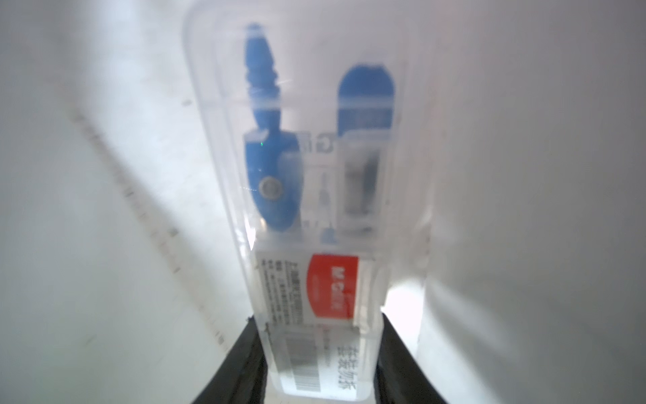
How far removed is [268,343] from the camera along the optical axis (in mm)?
72

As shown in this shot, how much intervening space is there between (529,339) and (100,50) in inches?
7.04

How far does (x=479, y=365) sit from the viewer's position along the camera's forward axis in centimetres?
10.4

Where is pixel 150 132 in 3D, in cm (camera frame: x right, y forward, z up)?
(-7.0, 9.3, 2.5)

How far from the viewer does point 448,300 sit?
0.110 metres

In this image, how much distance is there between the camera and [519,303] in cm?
8.0

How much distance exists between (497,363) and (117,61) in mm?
185

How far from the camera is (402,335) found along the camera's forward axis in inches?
5.54

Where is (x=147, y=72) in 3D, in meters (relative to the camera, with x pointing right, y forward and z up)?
(-0.063, 0.082, 0.043)

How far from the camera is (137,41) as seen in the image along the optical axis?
0.253 ft

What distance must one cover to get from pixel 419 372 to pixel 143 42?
0.431ft

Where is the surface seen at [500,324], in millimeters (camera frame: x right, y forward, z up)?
(71, 89, -46)

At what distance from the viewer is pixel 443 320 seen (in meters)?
0.117

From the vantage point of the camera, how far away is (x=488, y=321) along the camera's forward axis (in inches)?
3.68

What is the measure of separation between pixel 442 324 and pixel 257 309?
0.333 feet

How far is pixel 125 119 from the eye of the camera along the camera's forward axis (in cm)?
9.0
